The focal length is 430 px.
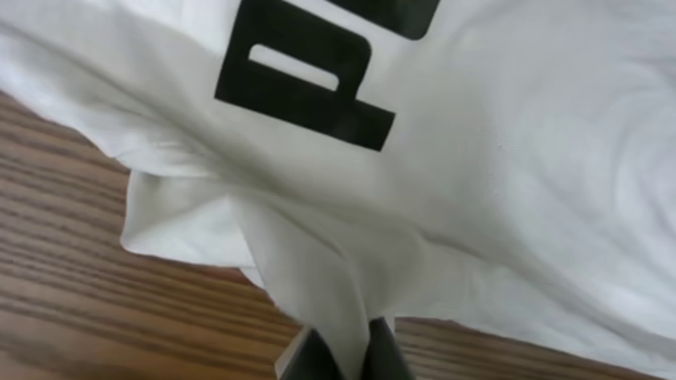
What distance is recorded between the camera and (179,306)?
0.743 ft

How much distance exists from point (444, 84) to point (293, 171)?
8.8 cm

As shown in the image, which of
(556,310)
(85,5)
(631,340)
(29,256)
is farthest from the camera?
(631,340)

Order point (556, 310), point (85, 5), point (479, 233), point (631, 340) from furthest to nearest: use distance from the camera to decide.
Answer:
point (631, 340) → point (556, 310) → point (479, 233) → point (85, 5)

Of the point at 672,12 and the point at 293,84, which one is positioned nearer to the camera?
the point at 293,84

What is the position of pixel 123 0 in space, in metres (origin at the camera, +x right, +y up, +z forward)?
(-0.088, 0.078, 0.178)

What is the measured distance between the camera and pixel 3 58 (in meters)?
0.171

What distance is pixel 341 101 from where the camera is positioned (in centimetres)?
20.8

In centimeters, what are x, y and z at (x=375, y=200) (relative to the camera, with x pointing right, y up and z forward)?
(2.0, -0.6, 22.7)

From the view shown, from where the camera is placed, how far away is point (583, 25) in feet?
0.712

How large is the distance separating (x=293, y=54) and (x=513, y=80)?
0.376ft

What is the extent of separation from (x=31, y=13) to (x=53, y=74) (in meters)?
0.025

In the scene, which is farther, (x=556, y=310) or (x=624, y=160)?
(x=556, y=310)

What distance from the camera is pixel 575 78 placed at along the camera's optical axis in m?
0.225

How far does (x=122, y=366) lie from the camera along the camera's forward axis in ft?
0.759

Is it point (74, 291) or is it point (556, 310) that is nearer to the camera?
point (74, 291)

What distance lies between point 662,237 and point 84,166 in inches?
13.21

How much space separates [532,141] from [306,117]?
124 mm

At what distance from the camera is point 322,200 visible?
0.724 ft

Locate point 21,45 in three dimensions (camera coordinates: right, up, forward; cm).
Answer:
(-12.6, 5.8, 17.4)

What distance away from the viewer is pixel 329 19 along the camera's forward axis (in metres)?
0.194

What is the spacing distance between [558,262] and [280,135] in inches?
7.35

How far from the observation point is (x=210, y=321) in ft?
0.764
